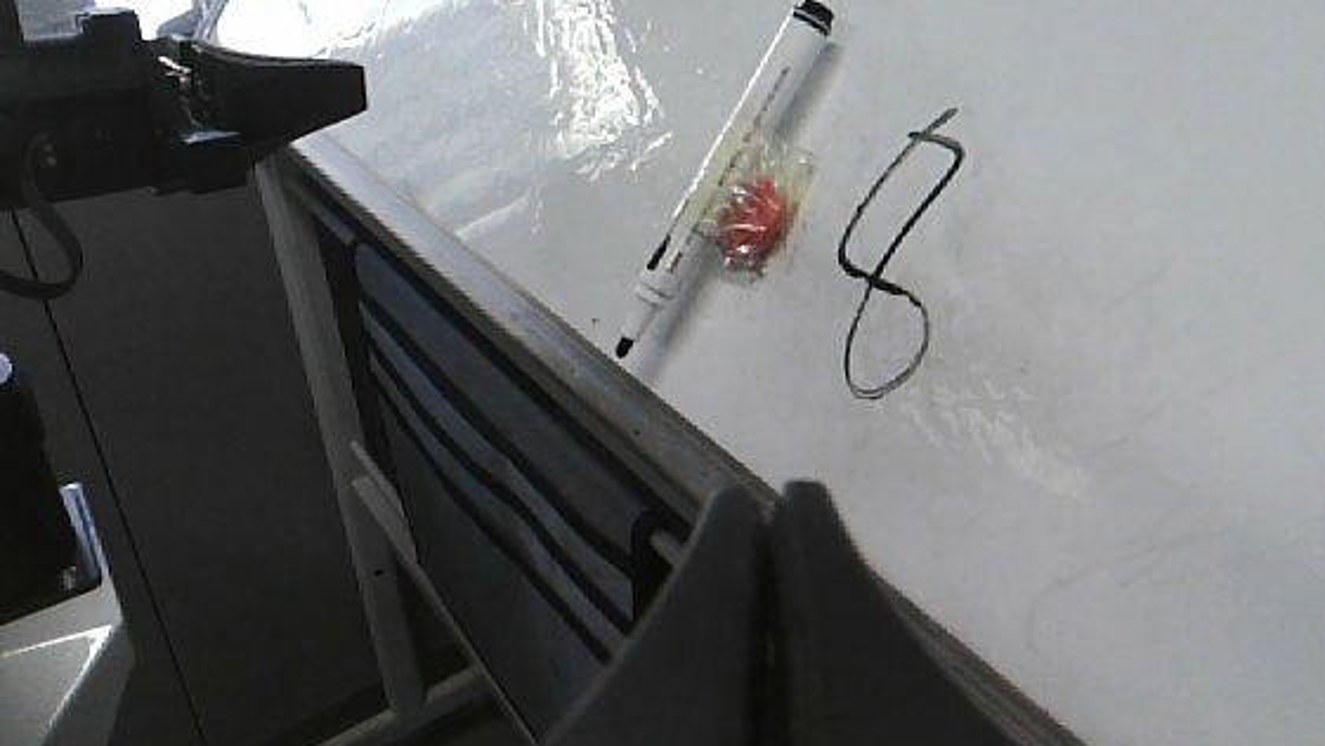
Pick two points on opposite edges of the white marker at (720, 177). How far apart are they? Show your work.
Real size ≈ 14.6 cm
Edge pixels: (619, 354), (821, 4)
Size in pixels = √((821 − 619)² + (354 − 4)²) = 404 px
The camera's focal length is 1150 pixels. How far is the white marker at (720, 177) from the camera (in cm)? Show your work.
Depth = focal length × real size / size in pixels = 1150 × 14.6 / 404 = 41.6 cm
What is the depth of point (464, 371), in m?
0.545
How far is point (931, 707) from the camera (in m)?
0.073
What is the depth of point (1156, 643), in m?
0.267
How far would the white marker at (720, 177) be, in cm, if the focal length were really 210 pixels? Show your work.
Depth = focal length × real size / size in pixels = 210 × 14.6 / 404 = 7.6 cm
